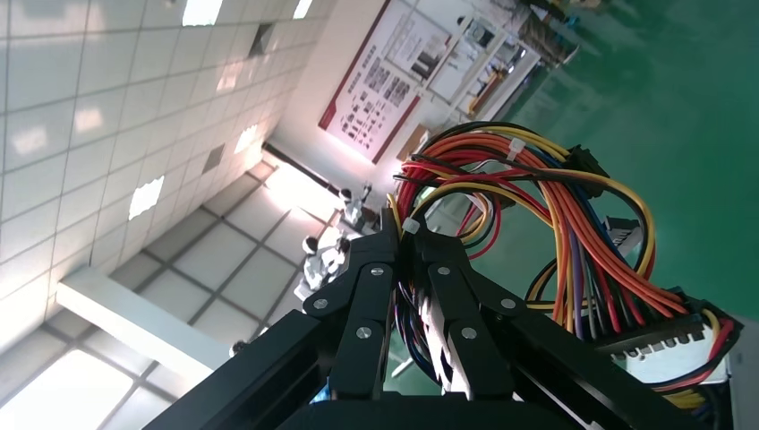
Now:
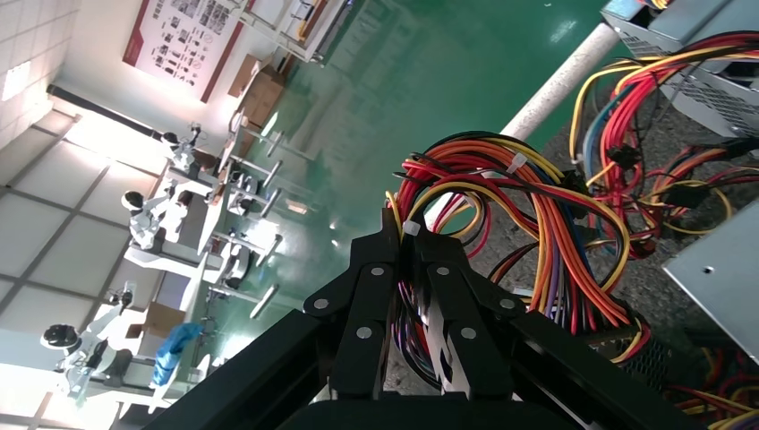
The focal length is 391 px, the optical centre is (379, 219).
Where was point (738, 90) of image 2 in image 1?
out of view
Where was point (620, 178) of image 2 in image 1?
out of view
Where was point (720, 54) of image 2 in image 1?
out of view
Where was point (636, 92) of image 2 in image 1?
out of view
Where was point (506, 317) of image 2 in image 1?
on the gripper
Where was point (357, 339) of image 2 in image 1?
on the gripper
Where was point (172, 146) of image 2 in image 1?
[346, 201]
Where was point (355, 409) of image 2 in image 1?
on the gripper
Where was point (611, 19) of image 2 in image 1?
out of view
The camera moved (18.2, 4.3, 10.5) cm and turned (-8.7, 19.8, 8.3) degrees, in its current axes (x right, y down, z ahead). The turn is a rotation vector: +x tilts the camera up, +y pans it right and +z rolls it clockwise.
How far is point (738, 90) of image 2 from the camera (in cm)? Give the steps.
Match in image 1: out of view, so can't triangulate
Estimated depth ≈ 22.2 cm
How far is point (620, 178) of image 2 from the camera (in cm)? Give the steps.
Match in image 1: out of view, so can't triangulate
Estimated depth ≈ 28.0 cm
